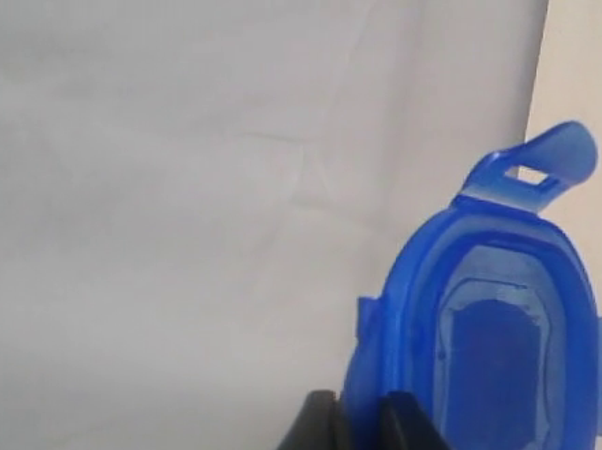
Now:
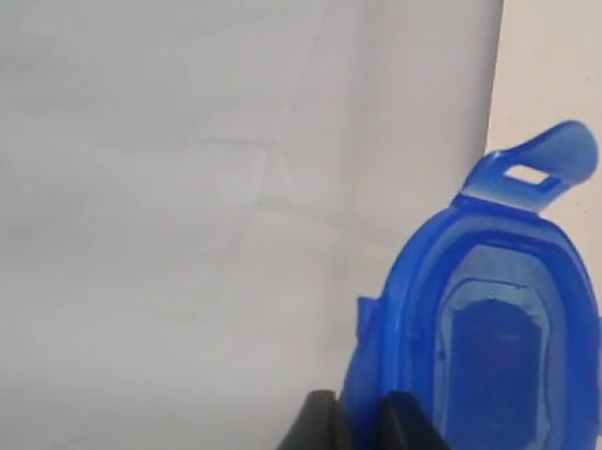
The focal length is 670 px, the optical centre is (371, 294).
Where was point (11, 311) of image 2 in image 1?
[45, 294]
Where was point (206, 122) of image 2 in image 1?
[246, 115]
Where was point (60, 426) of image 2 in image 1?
[88, 410]
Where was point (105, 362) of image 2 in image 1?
[135, 349]
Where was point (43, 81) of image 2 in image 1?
[88, 66]
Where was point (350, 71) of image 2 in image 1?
[390, 71]
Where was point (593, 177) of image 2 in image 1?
out of view
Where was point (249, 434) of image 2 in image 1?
[271, 429]
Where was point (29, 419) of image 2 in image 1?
[57, 402]
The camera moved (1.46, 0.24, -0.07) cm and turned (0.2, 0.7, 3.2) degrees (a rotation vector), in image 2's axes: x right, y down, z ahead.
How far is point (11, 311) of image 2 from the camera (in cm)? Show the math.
Same point in image 1: (45, 294)
Lens distortion: small
With the camera's turn undone = (45, 294) rotated by (-0.2, -0.7, -3.2) degrees = (35, 315)
Parallax in x = 35 - 11 = 24 px
Pixels from centre = 35 - 371 = -336 px
Depth = (focal length × move right - pixels from centre × move ahead) / parallax = (670 × 1.46 - (-336) × (-0.07)) / 24 = (978.2 - 23.52) / 24 = 954.68 / 24 = 39.8 cm
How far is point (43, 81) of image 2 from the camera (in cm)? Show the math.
Same point in image 1: (88, 66)
Lens distortion: small
With the camera's turn undone = (88, 66) rotated by (-0.2, -0.7, -3.2) degrees = (66, 84)
Parallax in x = 66 - 43 = 23 px
Pixels from centre = 66 - 371 = -305 px
Depth = (focal length × move right - pixels from centre × move ahead) / parallax = (670 × 1.46 - (-305) × (-0.07)) / 23 = (978.2 - 21.35) / 23 = 956.85 / 23 = 41.6 cm
